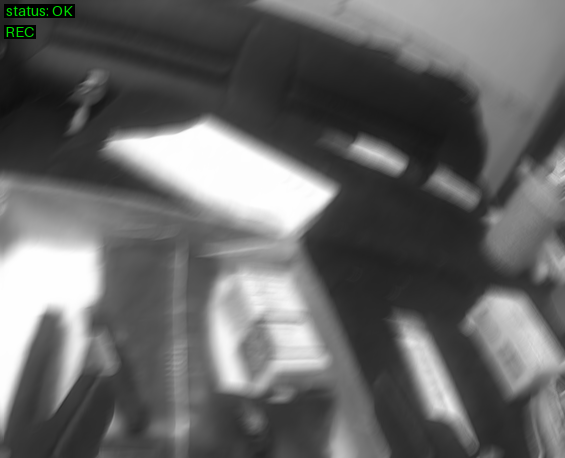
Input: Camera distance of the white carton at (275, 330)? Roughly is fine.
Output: About 231 mm
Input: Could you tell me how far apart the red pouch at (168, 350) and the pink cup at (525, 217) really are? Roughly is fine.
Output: About 517 mm
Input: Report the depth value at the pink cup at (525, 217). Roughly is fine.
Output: About 518 mm
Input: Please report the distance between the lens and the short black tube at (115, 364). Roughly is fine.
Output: About 166 mm
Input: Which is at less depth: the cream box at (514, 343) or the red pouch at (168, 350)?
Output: The red pouch
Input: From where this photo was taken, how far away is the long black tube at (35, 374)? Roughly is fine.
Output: About 157 mm
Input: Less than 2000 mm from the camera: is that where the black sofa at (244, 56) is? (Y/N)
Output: Y
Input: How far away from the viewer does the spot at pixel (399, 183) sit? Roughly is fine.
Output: About 624 mm
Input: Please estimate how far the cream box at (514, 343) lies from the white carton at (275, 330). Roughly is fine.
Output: About 253 mm
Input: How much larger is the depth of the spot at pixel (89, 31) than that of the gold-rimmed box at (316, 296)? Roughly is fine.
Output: About 876 mm
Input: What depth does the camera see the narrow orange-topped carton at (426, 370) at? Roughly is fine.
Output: About 291 mm
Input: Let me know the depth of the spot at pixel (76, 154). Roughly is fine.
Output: About 349 mm
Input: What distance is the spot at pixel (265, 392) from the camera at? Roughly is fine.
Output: About 218 mm
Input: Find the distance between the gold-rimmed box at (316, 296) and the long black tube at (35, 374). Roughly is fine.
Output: About 174 mm
